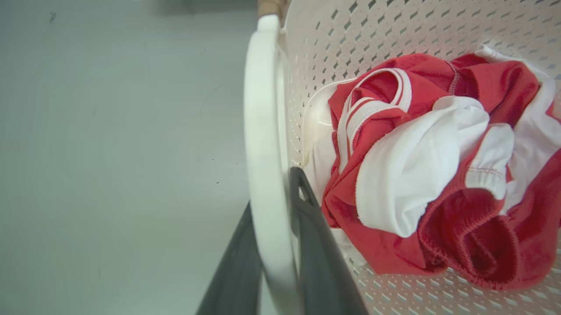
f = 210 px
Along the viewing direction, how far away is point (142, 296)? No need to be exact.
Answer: 9 inches
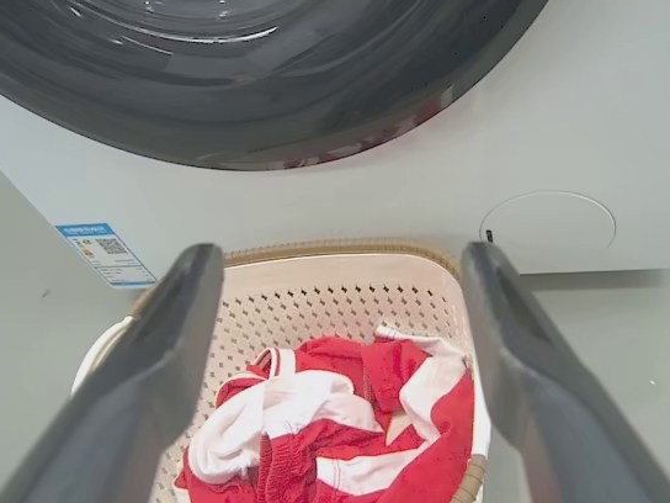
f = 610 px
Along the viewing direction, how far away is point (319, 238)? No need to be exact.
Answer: 23 inches
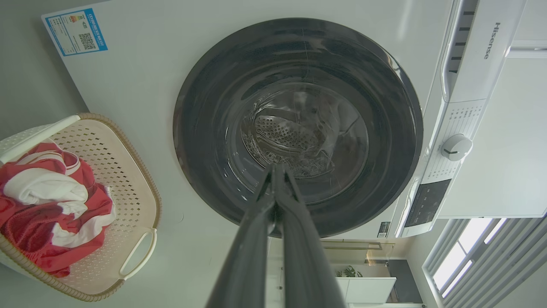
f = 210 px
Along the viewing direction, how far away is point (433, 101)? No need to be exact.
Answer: 15 inches
